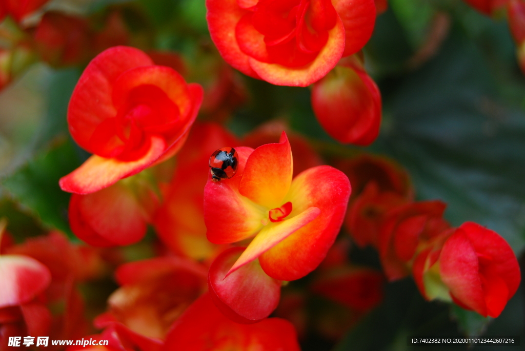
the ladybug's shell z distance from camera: 114 millimetres
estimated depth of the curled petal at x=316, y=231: 110 millimetres
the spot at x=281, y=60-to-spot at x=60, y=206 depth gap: 34 millimetres
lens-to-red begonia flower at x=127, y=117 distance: 129 millimetres
